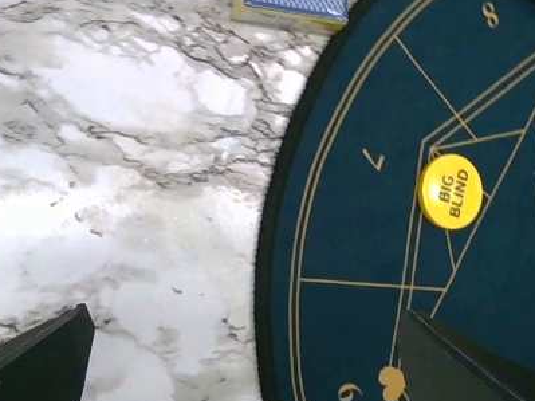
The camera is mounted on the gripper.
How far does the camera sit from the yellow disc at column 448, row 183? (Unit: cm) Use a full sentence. The yellow disc at column 448, row 183 is at a depth of 35.1 cm.
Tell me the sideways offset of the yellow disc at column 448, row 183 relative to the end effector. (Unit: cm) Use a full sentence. I need to move sideways to line up with the yellow disc at column 448, row 183, and the move is 12.8 cm right.
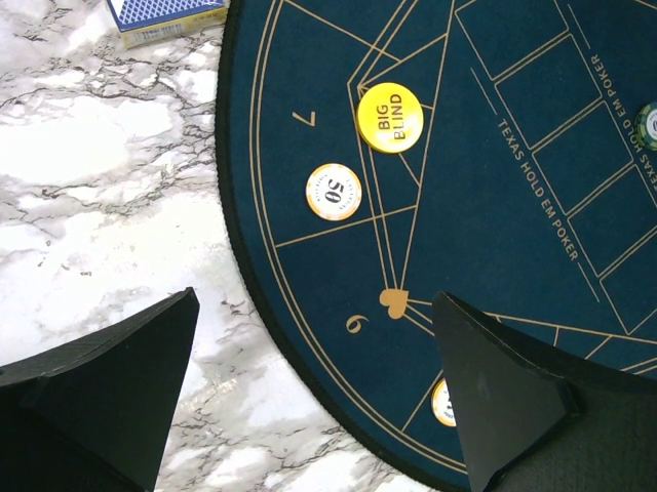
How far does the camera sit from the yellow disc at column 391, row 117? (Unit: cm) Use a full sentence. The yellow disc at column 391, row 117 is at a depth of 29.1 cm.
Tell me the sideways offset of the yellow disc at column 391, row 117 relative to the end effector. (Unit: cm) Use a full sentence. I need to move sideways to line up with the yellow disc at column 391, row 117, and the move is 5.0 cm right.
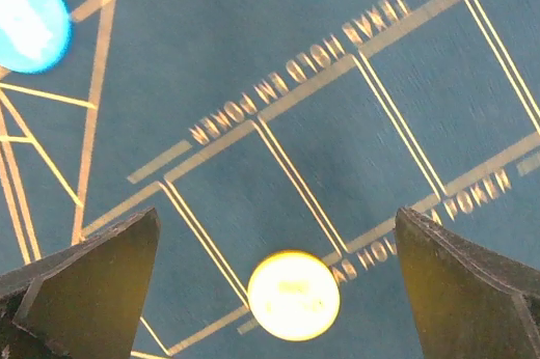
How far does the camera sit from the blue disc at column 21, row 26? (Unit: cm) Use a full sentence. The blue disc at column 21, row 26 is at a depth of 21.2 cm.
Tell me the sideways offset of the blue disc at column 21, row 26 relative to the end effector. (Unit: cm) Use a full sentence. I need to move sideways to line up with the blue disc at column 21, row 26, and the move is 13.6 cm left.
